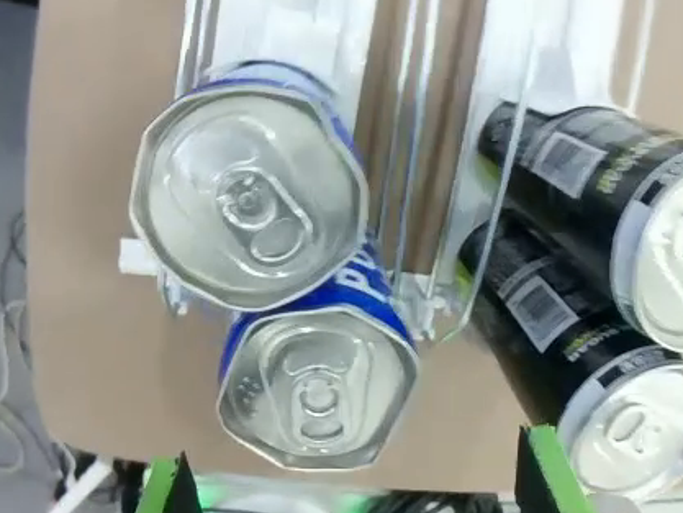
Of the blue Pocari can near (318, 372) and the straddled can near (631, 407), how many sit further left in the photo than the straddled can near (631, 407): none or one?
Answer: one
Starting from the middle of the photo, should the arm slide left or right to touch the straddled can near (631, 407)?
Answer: right
